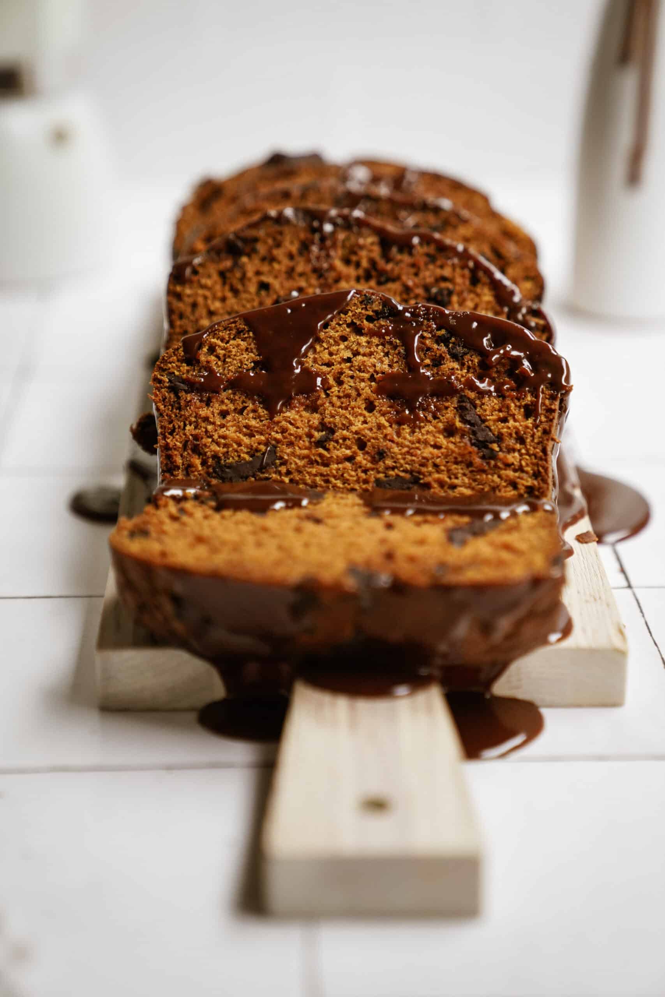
farther object (the surface at (406, 320) | the wooden cutting board located at (372, 757))	surface at (406, 320)
the bread slice located at (338, 582) distance from viewpoint (millimeters)	392
range to the surface at (502, 760) (millimeters)	407
the surface at (202, 350) depth (millimeters)	455
estimated depth of the surface at (73, 733) (millimeters)	419
